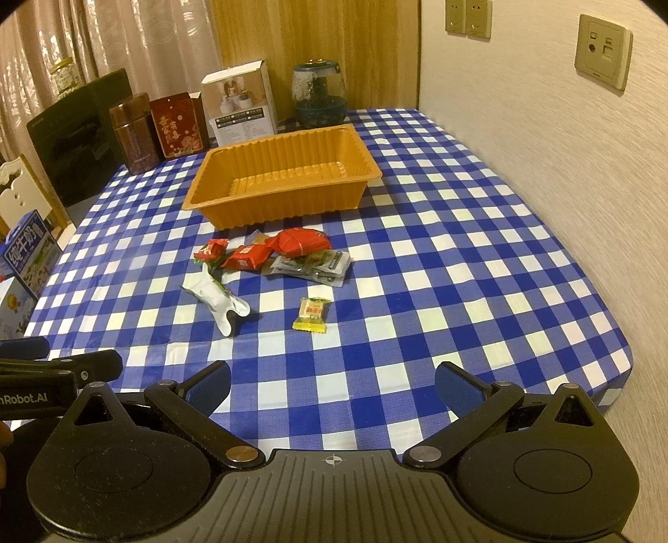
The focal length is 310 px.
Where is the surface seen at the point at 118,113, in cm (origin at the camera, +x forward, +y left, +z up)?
(51.0, 50.1, 40.8)

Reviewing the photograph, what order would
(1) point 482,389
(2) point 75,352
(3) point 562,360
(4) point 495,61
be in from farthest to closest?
(4) point 495,61
(2) point 75,352
(3) point 562,360
(1) point 482,389

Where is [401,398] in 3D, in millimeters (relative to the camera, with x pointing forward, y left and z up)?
(256, -58, -96)

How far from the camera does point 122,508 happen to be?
34 millimetres

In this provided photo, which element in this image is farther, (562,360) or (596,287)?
(596,287)

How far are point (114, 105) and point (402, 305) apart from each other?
0.77 metres

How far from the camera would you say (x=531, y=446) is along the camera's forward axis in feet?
0.17

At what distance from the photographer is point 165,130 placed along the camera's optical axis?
591 millimetres

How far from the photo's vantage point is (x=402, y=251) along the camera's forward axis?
0.38 m

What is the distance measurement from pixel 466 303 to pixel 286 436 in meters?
0.23

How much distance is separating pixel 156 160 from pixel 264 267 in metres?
0.53

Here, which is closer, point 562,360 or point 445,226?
point 562,360

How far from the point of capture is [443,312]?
0.31 m

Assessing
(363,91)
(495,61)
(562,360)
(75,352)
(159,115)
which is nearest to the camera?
(562,360)

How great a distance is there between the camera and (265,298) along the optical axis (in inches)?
13.59

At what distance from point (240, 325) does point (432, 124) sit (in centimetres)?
65.5

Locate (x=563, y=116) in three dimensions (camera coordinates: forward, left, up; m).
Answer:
(0.291, -0.313, 0.235)

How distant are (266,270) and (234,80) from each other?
0.45 metres

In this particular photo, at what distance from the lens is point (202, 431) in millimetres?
64

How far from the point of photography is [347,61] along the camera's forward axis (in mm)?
632

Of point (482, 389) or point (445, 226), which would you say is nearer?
point (482, 389)

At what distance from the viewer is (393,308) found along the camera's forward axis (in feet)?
1.05

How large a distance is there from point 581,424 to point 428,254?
1.065 ft
